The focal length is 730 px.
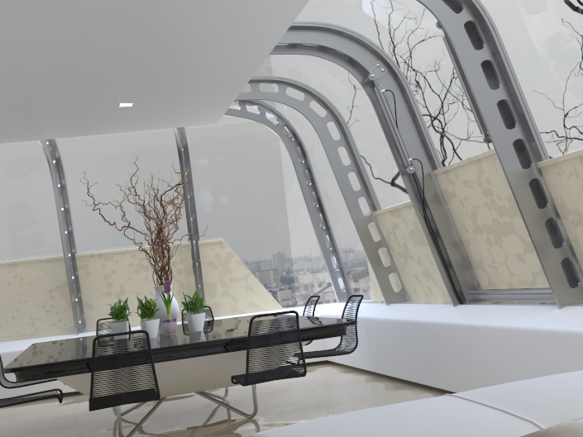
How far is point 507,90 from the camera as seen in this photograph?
197 inches

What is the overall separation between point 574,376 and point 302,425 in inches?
24.8

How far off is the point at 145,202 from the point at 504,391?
27.2 feet

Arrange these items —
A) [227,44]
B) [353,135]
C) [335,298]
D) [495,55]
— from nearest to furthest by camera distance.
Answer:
[495,55] → [227,44] → [353,135] → [335,298]

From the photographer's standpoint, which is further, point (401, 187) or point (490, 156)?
point (401, 187)

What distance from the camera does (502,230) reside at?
18.7 feet

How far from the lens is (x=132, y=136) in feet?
30.0

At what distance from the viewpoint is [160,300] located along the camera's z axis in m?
6.74

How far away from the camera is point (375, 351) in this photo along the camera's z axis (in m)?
7.63

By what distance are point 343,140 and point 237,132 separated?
181cm

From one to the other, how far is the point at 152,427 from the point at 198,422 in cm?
39

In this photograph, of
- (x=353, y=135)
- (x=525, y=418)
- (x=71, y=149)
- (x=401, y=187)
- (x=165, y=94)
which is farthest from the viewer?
(x=71, y=149)

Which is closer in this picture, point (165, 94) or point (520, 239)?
point (520, 239)

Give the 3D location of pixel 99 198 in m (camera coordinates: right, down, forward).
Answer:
(-2.41, -0.26, 9.45)

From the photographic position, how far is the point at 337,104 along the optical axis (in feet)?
25.4

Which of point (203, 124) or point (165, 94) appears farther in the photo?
point (203, 124)

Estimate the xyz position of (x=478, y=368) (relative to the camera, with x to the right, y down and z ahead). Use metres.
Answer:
(1.43, 1.15, 5.57)

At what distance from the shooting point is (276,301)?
978cm

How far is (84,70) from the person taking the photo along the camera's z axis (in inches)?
227

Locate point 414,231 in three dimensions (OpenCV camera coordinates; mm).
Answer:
(1212, 130, 7155)

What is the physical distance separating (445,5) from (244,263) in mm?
5465

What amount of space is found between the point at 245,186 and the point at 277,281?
134cm

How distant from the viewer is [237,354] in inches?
224
